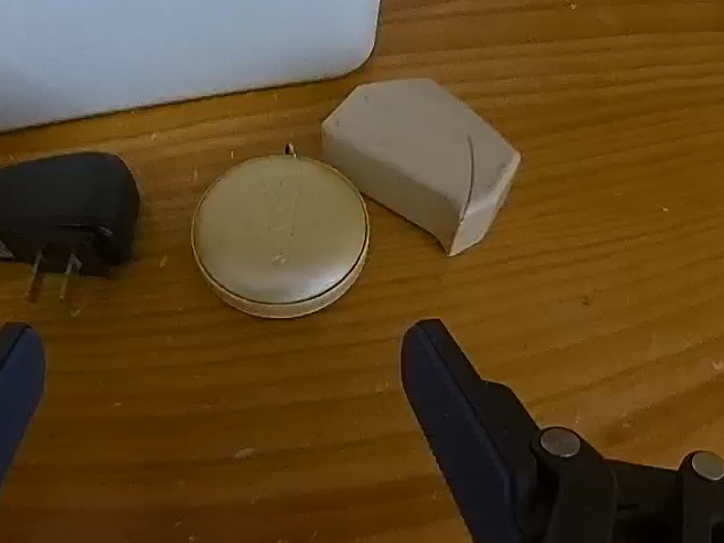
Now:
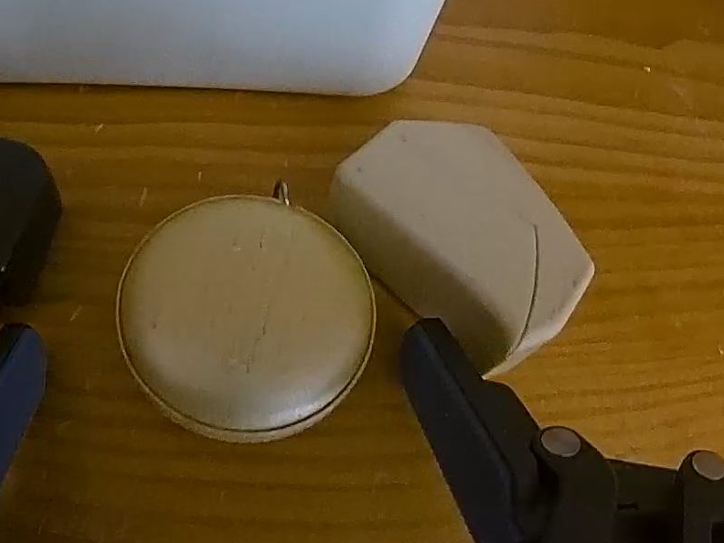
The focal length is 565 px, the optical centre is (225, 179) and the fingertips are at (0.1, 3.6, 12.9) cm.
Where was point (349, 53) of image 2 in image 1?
[320, 50]
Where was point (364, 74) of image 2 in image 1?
[335, 62]
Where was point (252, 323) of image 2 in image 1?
[284, 236]
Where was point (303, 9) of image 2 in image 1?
[278, 25]
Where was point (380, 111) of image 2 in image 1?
[353, 83]
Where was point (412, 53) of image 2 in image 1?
[368, 40]
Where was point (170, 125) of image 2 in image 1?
[205, 124]
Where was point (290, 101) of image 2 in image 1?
[287, 91]
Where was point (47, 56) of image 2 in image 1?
[103, 93]
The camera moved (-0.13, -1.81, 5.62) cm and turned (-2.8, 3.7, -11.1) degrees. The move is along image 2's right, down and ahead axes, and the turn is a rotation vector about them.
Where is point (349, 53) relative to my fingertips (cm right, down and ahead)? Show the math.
Same point in image 1: (320, 50)
Lens distortion: small
Without the rotation = (320, 50) rotated by (2.8, -3.7, 11.1) degrees = (310, 40)
Shift in x = 310 - 349 = -39 px
Pixels from centre = 310 - 225 = 85 px
Depth = (focal length * move right - pixels from centre * move ahead) / shift = (565 * (-0.13) - 85 * 5.62) / (-39) = (-73.45 - 477.7) / (-39) = -551.15 / (-39) = 14.1 cm
Right of the camera: about 3.2 cm
Down from the camera: about -3.3 cm
From the fingertips = (right, down, depth) - fingertips = (3.2, -3.3, 14.1) - (0.1, 3.6, 12.9) = (3.1, -6.9, 1.2) cm
Is that point where the fingertips would close? no
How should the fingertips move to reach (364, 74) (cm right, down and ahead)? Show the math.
Same point in image 1: (335, 62)
Lens distortion: small
Without the rotation = (335, 62) rotated by (2.8, -3.7, 11.1) degrees = (322, 55)
Shift in x = 322 - 364 = -42 px
Pixels from centre = 322 - 225 = 97 px
Depth = (focal length * move right - pixels from centre * move ahead) / shift = (565 * (-0.13) - 97 * 5.62) / (-42) = (-73.45 - 545.14) / (-42) = -618.59 / (-42) = 14.7 cm
Right of the camera = (x - centre x) * depth / focal length = (364 - 225) * 14.7 / 565 = 3.6 cm
Down from the camera = (y - centre y) * depth / focal length = (74 - 179) * 14.7 / 565 = -2.7 cm
From the fingertips = (right, down, depth) - fingertips = (3.6, -2.7, 14.7) - (0.1, 3.6, 12.9) = (3.5, -6.3, 1.8) cm
Is that point where the fingertips would close? no
